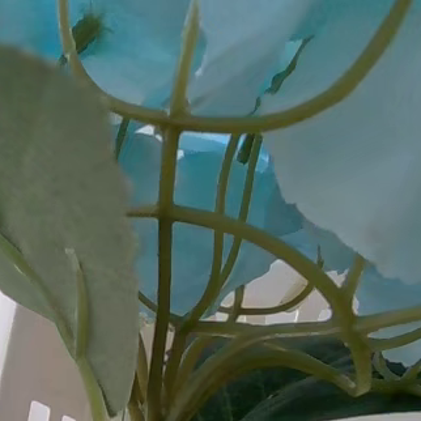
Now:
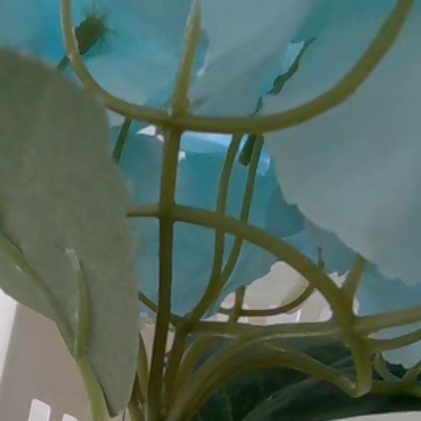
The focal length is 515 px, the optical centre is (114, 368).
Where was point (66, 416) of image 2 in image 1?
[65, 418]
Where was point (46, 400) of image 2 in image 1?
[45, 402]
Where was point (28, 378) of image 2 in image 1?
[27, 380]
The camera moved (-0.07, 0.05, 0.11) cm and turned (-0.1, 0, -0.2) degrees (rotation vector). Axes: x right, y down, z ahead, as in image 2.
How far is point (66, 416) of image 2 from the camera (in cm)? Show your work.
Same point in image 1: (65, 418)
Lens distortion: small
With the camera's turn undone = (65, 418) rotated by (0.1, 0, 0.2) degrees = (65, 417)
Parallax in x = 65 - 66 = -1 px, too small to triangulate
Estimated depth ≈ 30.6 cm
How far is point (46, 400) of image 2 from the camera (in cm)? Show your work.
Same point in image 1: (45, 402)
Lens distortion: small
With the camera's turn undone = (45, 402) rotated by (0.1, 0, 0.2) degrees = (45, 401)
Parallax in x = 45 - 46 = -1 px, too small to triangulate
Estimated depth ≈ 28.0 cm
